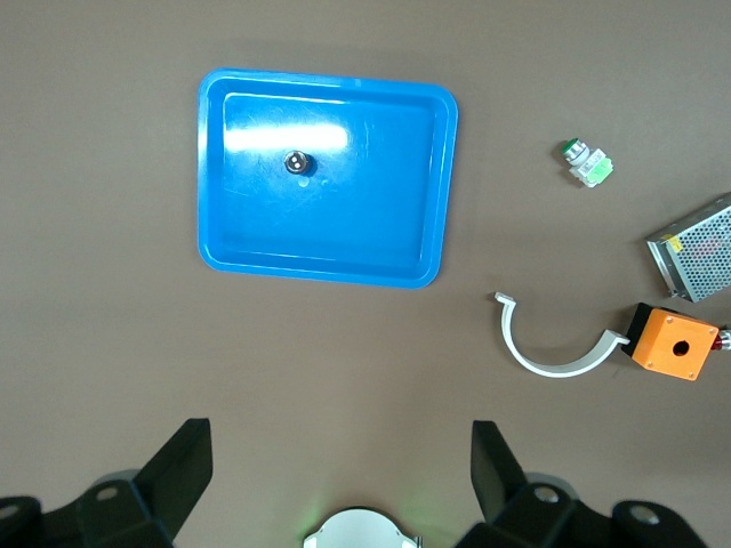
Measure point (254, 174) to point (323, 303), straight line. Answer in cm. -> 20.6
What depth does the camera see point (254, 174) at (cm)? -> 60.9
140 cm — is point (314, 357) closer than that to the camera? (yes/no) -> yes
